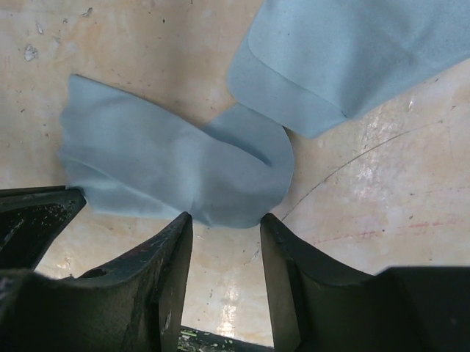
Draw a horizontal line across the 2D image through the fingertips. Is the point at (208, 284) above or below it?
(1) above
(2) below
2
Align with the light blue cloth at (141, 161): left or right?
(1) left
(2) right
1
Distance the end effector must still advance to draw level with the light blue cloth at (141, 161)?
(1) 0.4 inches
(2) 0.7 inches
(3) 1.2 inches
3
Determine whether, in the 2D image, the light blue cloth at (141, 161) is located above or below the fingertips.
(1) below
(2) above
2
